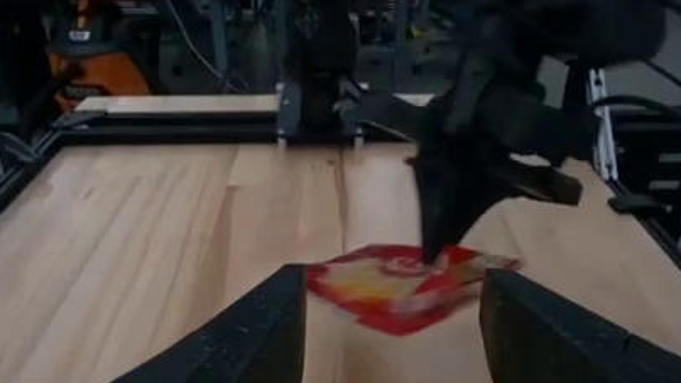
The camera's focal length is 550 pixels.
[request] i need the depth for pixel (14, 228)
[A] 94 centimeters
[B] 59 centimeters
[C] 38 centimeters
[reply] B
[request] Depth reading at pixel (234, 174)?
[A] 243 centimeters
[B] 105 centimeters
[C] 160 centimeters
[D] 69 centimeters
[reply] D
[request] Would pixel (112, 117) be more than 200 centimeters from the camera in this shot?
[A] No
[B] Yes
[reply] A
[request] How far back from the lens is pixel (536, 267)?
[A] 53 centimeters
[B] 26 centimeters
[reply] A
